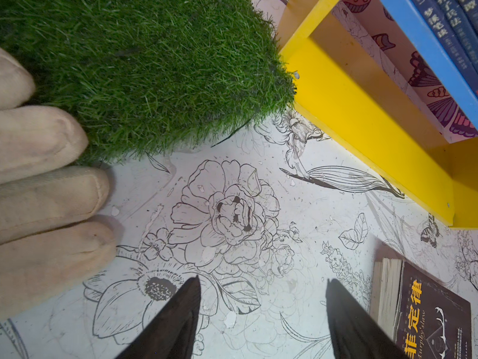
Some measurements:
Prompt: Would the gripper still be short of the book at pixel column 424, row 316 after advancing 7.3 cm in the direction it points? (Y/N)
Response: Y

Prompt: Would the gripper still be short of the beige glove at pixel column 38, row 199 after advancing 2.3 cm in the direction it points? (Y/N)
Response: Y

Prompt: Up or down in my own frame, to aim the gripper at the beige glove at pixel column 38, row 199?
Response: up

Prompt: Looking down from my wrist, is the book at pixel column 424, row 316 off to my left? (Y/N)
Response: N

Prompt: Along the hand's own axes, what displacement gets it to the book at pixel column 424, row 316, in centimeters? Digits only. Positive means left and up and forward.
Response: [-22.2, -19.4, +10.0]

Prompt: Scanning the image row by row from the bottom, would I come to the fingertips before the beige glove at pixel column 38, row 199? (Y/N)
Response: Y

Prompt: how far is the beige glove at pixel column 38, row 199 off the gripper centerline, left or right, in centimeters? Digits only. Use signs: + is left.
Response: +13.3

